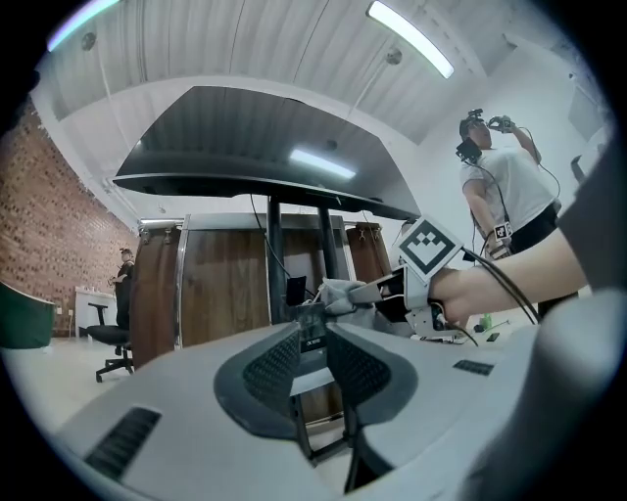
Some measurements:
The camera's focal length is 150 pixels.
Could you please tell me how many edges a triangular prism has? A triangular prism has nine edges.
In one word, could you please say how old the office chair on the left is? Unknown.
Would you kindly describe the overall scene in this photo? This is a wide, fisheye view of an indoor room with a pale ribbed ceiling, bright strip lights and a brick wall on the left. A large dark screen stands in the middle in front of brown panels, with gripper jaws in the foreground. A person in a white top stands on the right, and another person in dark clothes is in the background on the left.
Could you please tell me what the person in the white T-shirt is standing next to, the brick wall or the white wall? The white wall.
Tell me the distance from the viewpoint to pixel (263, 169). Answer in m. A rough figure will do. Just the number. 0.40
